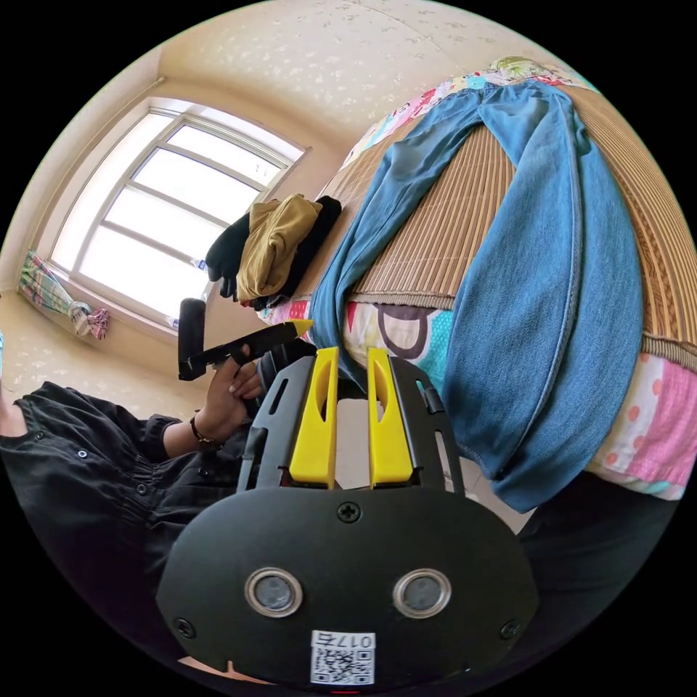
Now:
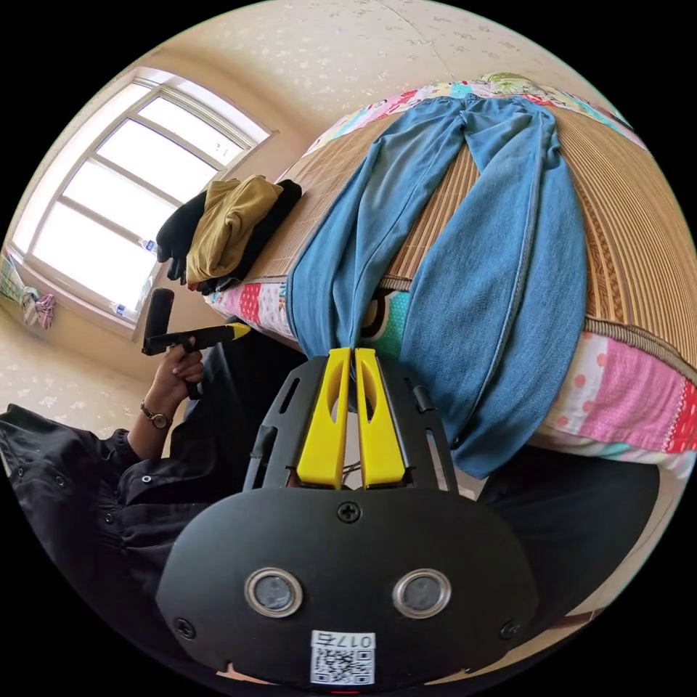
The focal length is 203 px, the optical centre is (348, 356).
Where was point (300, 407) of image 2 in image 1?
moved
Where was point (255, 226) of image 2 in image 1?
[298, 245]
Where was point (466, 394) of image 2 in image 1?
[512, 427]
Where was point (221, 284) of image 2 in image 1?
[271, 302]
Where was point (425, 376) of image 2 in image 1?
[469, 404]
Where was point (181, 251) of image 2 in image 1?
[231, 271]
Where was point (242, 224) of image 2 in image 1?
[286, 244]
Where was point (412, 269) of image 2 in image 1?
[454, 285]
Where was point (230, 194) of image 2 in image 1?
[272, 215]
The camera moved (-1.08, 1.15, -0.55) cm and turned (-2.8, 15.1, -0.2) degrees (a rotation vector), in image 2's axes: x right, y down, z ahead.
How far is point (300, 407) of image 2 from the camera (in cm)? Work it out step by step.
Match in image 1: it moved, so can't triangulate
Depth by eye ≈ 8.1 cm
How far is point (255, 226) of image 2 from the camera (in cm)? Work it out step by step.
Match in image 1: (298, 245)
Lens distortion: too large to triangulate
Depth by eye ≈ 37.5 cm
